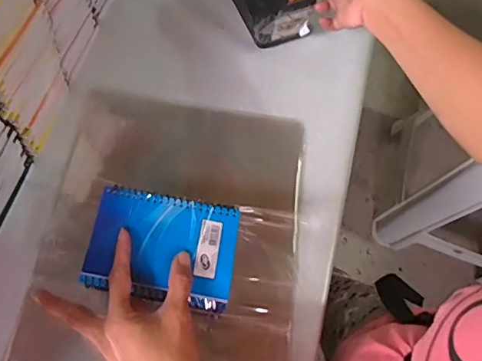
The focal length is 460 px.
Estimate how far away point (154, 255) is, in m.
0.409
